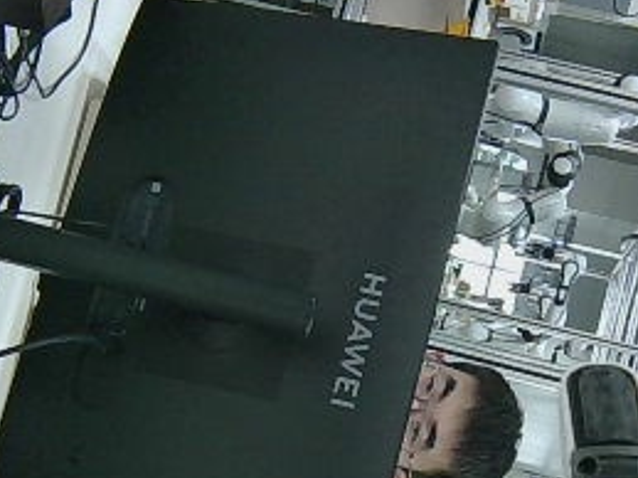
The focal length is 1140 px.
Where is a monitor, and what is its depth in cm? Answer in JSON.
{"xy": [193, 469], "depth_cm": 84.5}
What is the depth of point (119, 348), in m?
0.874
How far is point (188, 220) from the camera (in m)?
0.884
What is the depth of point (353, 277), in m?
0.851
